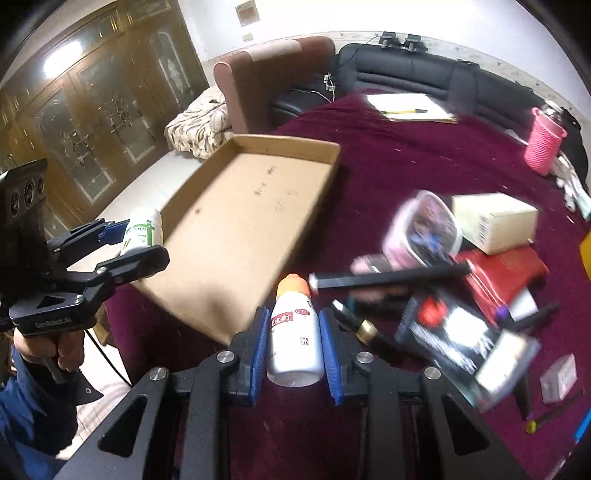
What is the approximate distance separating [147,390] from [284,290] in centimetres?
9.3

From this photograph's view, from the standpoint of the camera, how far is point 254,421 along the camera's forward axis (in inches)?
6.29

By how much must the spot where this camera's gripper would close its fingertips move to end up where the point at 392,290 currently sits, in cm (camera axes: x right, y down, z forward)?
(8.4, -0.6, 4.8)

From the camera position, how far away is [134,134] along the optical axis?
2.051 m

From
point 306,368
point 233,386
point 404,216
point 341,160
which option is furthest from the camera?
point 341,160

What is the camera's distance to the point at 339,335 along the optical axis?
0.099 metres

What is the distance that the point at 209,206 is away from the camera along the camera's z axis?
1.039ft

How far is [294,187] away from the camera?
0.310 metres

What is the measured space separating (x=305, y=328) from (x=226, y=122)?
1596 mm

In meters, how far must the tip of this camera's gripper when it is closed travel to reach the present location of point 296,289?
0.016

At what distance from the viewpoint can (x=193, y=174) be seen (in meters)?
0.322

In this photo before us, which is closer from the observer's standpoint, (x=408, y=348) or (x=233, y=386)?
(x=233, y=386)

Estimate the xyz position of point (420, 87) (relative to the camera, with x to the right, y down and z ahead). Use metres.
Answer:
(0.760, -0.985, 0.903)

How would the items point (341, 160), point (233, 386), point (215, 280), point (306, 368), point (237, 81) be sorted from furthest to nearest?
point (237, 81)
point (341, 160)
point (215, 280)
point (306, 368)
point (233, 386)

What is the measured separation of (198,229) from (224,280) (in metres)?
0.096

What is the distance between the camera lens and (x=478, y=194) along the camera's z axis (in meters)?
0.249

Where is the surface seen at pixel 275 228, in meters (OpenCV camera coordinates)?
(-0.020, -0.031, 0.273)

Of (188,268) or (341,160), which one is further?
(341,160)

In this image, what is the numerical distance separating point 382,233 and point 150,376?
0.250 metres

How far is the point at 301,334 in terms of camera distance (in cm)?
10.1

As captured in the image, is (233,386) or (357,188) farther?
(357,188)

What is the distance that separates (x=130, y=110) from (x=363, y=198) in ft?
10.128

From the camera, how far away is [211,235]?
0.284 m

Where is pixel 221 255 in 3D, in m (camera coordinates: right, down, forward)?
(-0.085, 0.001, 0.265)

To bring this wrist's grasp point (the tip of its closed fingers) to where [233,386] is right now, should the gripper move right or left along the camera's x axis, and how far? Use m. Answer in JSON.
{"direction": "left", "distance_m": 0.021}

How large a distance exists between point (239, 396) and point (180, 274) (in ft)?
0.755

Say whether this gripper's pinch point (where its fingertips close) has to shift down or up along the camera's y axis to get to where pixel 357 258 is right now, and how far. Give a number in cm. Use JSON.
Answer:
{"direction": "up", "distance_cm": 3.2}
